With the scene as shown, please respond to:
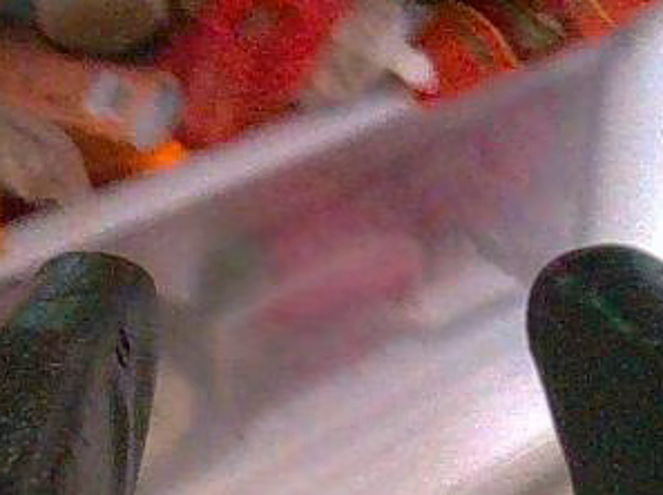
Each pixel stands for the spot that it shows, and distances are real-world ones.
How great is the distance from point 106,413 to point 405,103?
0.490m

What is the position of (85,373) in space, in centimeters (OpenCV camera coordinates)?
(-2.0, 1.0, 7.3)

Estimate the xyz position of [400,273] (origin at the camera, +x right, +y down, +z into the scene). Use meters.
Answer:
(0.051, 0.019, 0.682)

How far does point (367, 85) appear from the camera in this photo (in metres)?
0.541

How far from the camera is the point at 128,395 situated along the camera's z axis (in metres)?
0.087

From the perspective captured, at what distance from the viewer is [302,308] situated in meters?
0.646

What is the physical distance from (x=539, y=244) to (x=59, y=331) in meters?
0.691

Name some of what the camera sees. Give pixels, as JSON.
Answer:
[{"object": "clear drawer", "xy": [344, 250]}]

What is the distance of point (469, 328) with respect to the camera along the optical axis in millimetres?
759

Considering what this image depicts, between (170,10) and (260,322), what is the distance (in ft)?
0.754

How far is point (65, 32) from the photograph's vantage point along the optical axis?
0.469 m

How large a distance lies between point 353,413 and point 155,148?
0.308 metres

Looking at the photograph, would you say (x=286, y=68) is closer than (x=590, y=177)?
Yes

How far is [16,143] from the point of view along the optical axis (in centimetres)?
47.0

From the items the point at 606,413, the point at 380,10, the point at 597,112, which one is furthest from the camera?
the point at 597,112

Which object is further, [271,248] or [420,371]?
[420,371]

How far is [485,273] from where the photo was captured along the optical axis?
73.5cm

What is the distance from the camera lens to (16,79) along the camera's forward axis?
46.1 centimetres
